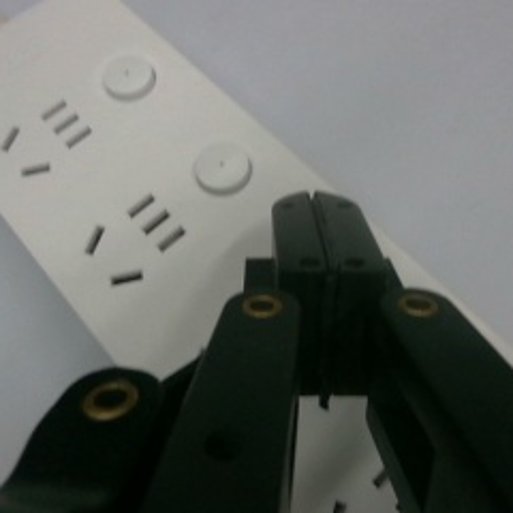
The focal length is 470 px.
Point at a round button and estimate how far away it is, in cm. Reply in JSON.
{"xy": [131, 78], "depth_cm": 13.2}
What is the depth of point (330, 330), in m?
0.08
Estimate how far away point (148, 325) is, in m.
0.11
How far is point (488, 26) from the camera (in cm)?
17.7
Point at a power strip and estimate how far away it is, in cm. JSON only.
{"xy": [131, 172], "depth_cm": 12.3}
